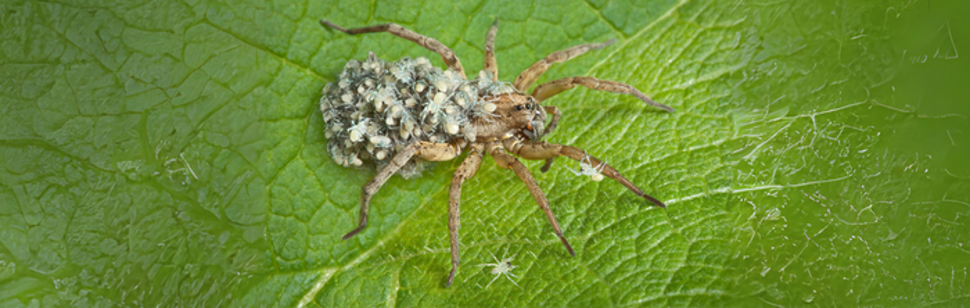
Q1. Figure out the length of the cluster of spiderlings.
A1. 0.012 metres.

Q2. What is the distance between the wolf spider at x=500, y=128 and the cluster of spiderlings at x=401, y=110, measured point to point?
A2. 0.007 metres.

Q3. Does the wolf spider at x=500, y=128 have a width larger than 0.01 metres?
Options: Yes | No
A3. Yes

